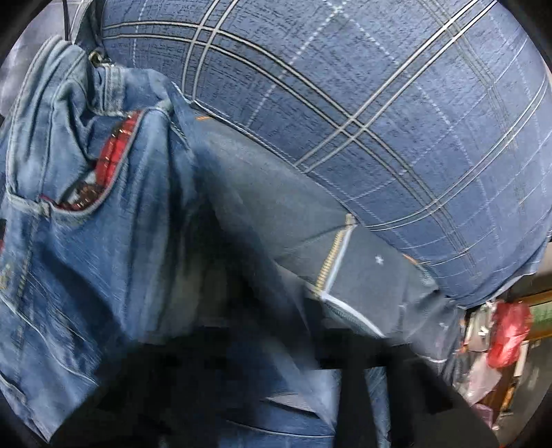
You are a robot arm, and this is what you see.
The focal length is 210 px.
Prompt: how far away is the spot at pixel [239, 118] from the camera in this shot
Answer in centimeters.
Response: Roughly 17.5 cm.

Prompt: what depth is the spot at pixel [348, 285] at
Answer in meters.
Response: That's 0.197 m.

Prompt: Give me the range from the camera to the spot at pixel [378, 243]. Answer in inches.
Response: Its depth is about 10.0 in.

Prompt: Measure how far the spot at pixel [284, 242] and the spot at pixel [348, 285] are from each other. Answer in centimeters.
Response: roughly 8.0 cm

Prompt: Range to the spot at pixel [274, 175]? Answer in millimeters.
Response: Its depth is about 196 mm.

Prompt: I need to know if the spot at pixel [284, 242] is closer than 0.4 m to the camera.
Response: Yes

